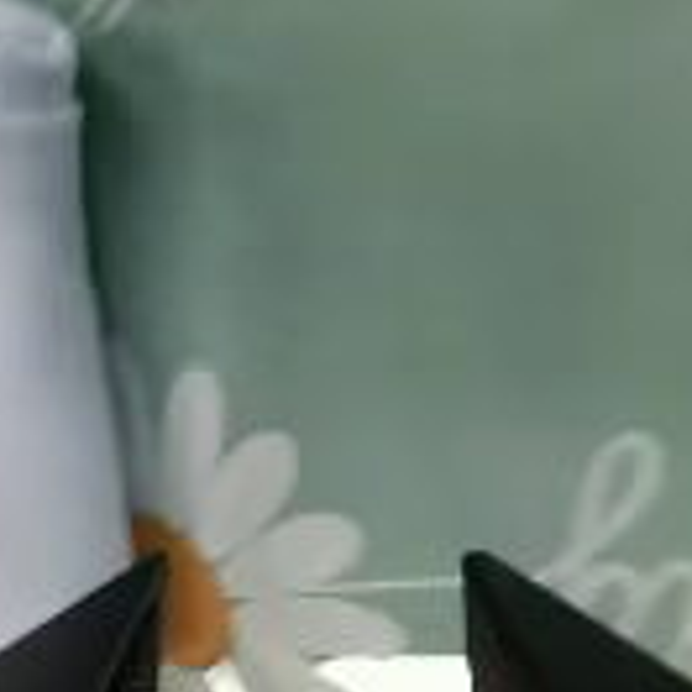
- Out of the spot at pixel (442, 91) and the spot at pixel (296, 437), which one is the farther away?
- The spot at pixel (296, 437).
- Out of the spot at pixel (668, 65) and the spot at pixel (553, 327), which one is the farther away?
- The spot at pixel (553, 327).
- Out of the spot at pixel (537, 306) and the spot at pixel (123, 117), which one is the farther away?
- The spot at pixel (123, 117).
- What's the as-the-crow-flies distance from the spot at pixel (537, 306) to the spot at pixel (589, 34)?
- 45 mm.
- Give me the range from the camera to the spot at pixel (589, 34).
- 178 mm.
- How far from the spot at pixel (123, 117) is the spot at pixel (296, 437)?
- 72 mm.
